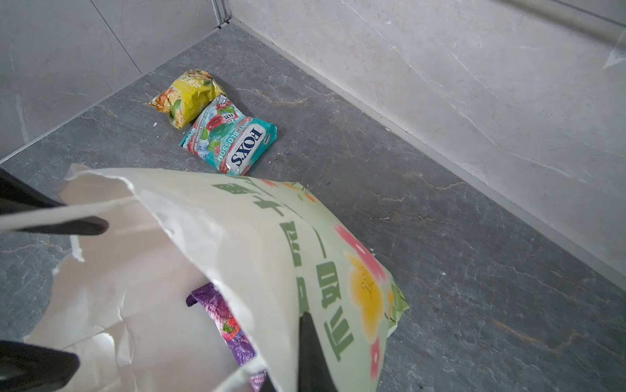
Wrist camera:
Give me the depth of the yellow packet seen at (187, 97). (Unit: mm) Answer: The depth is 417 millimetres.
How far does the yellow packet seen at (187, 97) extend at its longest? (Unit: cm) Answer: I'd put the yellow packet seen at (187, 97) at 11.1 centimetres.
